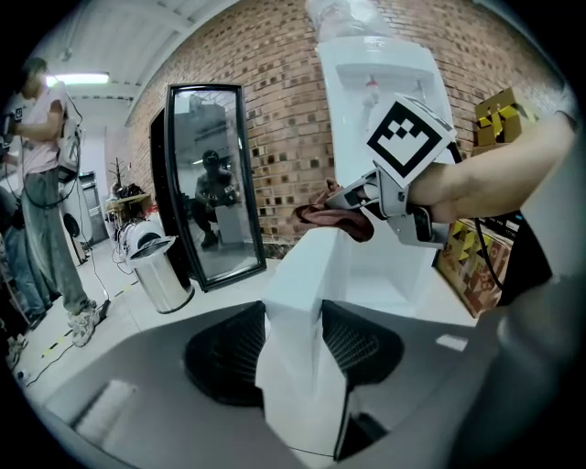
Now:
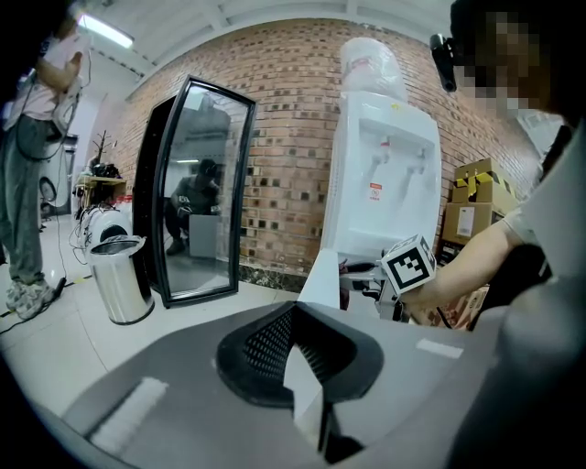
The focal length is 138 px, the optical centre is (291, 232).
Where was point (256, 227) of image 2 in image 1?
[274, 205]
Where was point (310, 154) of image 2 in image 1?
[310, 119]
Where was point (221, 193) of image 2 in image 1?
[236, 181]
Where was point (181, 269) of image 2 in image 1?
[215, 256]
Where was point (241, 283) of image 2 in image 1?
[268, 260]
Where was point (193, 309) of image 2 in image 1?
[228, 289]
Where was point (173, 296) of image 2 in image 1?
[209, 280]
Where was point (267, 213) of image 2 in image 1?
[281, 189]
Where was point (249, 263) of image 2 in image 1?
[274, 240]
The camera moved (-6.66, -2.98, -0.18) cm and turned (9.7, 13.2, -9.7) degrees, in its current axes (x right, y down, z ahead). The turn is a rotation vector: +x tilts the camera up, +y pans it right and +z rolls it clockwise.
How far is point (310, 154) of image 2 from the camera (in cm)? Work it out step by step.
Match in image 1: (310, 119)
Lens distortion: too large to triangulate
Depth ≈ 68.9 cm
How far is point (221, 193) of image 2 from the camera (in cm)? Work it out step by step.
Match in image 1: (236, 181)
Lens distortion: too large to triangulate
Depth ≈ 58.4 cm
